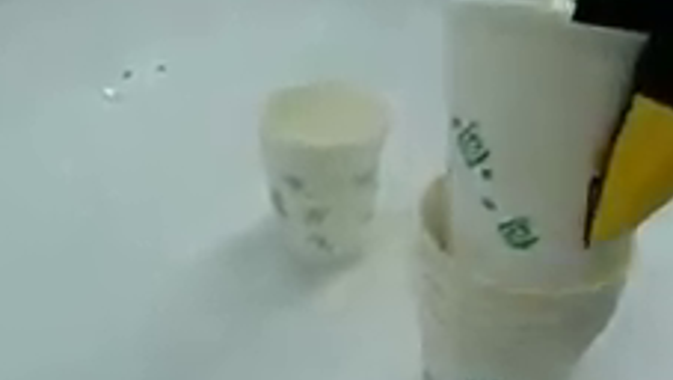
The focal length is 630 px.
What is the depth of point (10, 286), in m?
0.311
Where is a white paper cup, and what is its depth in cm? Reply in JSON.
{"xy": [336, 173], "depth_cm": 31.1}
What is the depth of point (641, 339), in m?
0.313
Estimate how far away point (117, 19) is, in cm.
65.5
